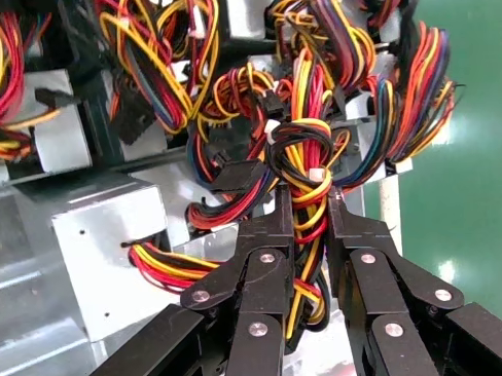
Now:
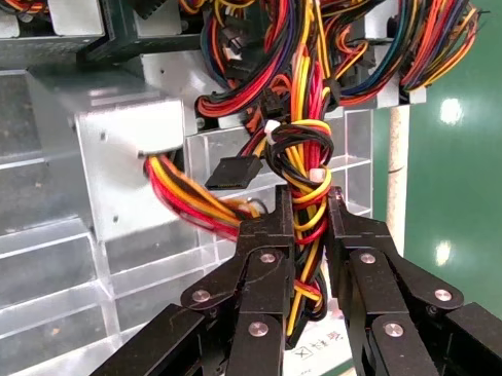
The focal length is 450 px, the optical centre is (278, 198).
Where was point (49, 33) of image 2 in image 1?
[38, 170]
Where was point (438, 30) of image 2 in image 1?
[417, 106]
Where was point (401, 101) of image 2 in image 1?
[388, 172]
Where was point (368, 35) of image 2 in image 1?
[351, 118]
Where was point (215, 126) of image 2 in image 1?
[208, 233]
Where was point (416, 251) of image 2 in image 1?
hidden
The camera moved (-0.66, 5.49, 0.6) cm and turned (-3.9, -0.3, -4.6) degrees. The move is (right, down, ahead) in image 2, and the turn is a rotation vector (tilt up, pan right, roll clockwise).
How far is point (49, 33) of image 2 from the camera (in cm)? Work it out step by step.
Same point in image 1: (38, 170)
Lens distortion: small
Without the rotation = (38, 170) rotated by (3.9, 0.3, 4.6) degrees = (43, 120)
Parallax in y = 120 - 33 = 87 px
Pixels from centre = 120 - 198 = -78 px
Depth = (focal length × move down - pixels from centre × move ahead) / parallax = (450 × 5.49 - (-78) × 0.6) / 87 = (2470.5 - (-46.8)) / 87 = 2517.3 / 87 = 28.9 cm
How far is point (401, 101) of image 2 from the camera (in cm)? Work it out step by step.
Same point in image 1: (388, 172)
Lens distortion: small
Without the rotation = (388, 172) rotated by (3.9, 0.3, 4.6) degrees = (394, 150)
Parallax in y = 150 - 101 = 49 px
Pixels from centre = 150 - 198 = -48 px
Depth = (focal length × move down - pixels from centre × move ahead) / parallax = (450 × 5.49 - (-48) × 0.6) / 49 = (2470.5 - (-28.8)) / 49 = 2499.3 / 49 = 51.0 cm
